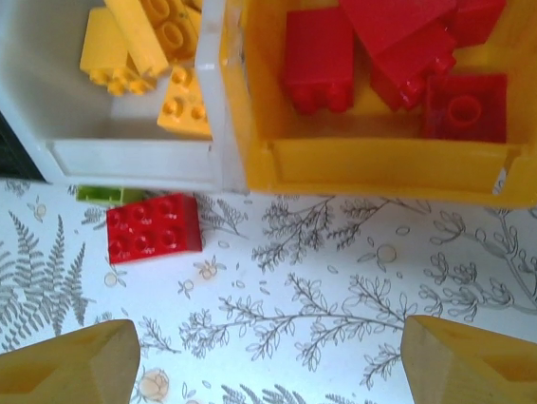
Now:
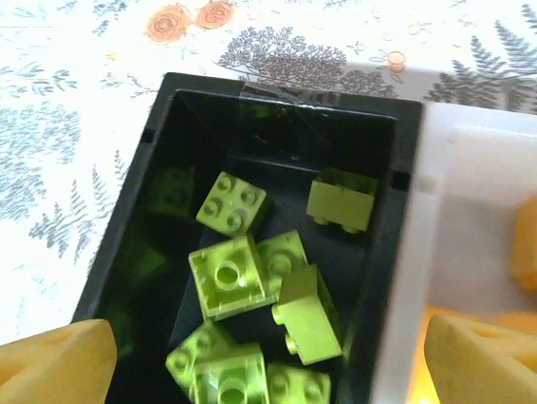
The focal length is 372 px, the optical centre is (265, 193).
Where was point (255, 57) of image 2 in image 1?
out of view
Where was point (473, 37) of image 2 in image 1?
out of view
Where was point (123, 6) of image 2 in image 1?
out of view
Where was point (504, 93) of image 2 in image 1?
out of view
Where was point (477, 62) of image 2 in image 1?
out of view
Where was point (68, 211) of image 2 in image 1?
out of view
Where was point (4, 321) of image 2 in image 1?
out of view
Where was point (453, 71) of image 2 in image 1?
out of view
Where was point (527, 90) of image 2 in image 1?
out of view
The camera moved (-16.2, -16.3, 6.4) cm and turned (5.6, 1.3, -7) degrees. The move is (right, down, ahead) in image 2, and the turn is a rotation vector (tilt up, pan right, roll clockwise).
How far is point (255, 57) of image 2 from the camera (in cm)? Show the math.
In image 1: out of view, so can't triangulate
Depth: about 26.7 cm
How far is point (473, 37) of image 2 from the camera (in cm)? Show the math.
In image 1: out of view, so can't triangulate
Depth: about 23.4 cm
